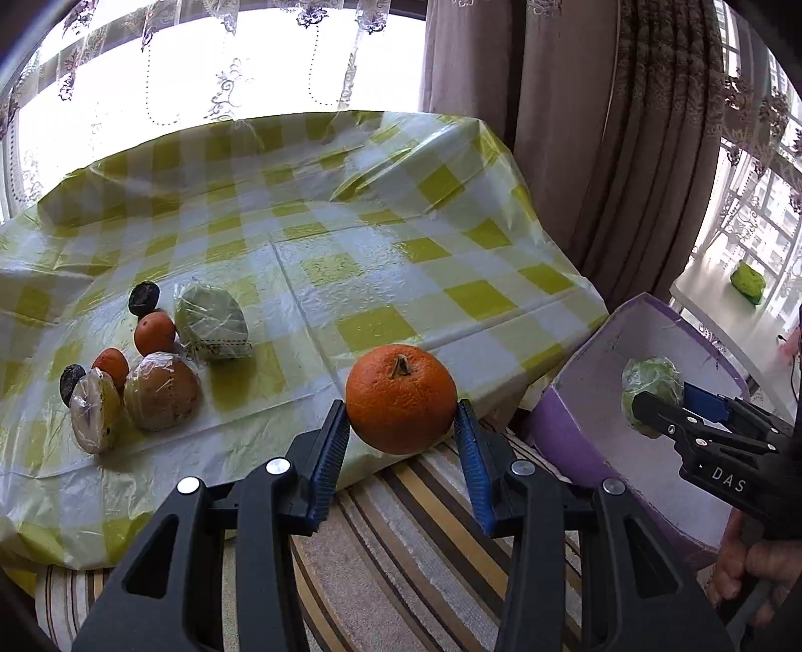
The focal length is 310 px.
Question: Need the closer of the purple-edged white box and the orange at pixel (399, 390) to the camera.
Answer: The orange.

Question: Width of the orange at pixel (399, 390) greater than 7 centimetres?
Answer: No.

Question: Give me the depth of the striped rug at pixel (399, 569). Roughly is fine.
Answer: 12 centimetres.

